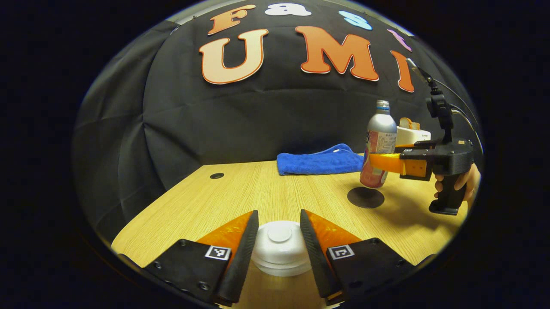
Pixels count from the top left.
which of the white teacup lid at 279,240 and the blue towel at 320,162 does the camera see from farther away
The blue towel.
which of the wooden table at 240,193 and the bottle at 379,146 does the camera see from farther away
The wooden table.
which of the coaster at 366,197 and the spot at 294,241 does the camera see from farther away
The coaster at 366,197.
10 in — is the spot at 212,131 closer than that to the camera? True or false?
False.
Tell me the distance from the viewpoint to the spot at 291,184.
40.9 cm.
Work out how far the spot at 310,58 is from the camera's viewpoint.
39.6 cm.
